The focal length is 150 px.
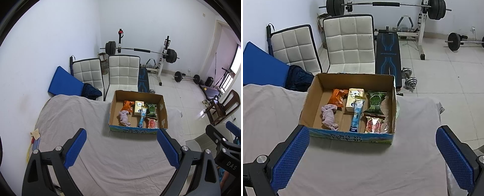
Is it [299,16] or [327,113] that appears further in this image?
[299,16]

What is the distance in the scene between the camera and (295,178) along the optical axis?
481mm

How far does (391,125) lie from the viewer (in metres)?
0.591

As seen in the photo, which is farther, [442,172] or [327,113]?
[327,113]

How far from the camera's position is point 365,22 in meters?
1.039

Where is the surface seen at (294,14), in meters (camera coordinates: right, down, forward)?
(-0.749, -0.861, 1.330)

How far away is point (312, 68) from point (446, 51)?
189.6 cm

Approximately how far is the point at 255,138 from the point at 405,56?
1.912 m

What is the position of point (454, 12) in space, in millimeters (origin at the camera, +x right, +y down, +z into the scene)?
(1385, -1276, 1774)

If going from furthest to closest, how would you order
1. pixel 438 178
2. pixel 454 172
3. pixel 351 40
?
1. pixel 351 40
2. pixel 438 178
3. pixel 454 172

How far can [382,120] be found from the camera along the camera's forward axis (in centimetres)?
58.1

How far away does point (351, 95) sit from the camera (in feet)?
2.084

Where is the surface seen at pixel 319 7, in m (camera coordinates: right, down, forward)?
(-0.602, -1.169, 1.711)

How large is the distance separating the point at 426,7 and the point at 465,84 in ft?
3.564

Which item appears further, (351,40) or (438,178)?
(351,40)

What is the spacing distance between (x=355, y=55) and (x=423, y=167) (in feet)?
3.336

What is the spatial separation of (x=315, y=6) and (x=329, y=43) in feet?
3.450

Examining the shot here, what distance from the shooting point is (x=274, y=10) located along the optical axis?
100.8 centimetres

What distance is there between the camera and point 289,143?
0.289ft

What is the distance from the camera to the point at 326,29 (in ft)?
3.547

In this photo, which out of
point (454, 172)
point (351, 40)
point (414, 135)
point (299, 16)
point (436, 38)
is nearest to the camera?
point (454, 172)

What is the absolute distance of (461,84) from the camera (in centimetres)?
158.9

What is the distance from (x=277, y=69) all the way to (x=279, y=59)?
8.2cm
